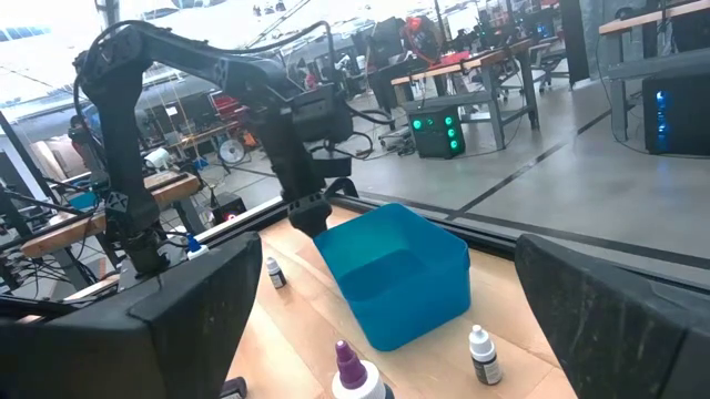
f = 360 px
Q: Distance from camera to the point at (648, 346): does it exceed 0.03 metres?
(a) Yes
(b) No
A: (a)
Q: Distance from camera to the point at (225, 237): does it exceed 2 metres?
(a) Yes
(b) No
A: (b)
Q: Distance from camera to the point at (321, 380): does it exceed 0.76 metres?
(a) Yes
(b) No
A: (b)
Q: Distance from camera to the point at (548, 173): does it exceed 5.1 metres?
(a) Yes
(b) No
A: (b)
Q: Distance from camera to the point at (538, 64): does it exceed 2.8 metres?
(a) Yes
(b) No
A: (a)
Q: Distance from camera to the point at (59, 54): does it exceed 6 metres?
(a) Yes
(b) No
A: (b)
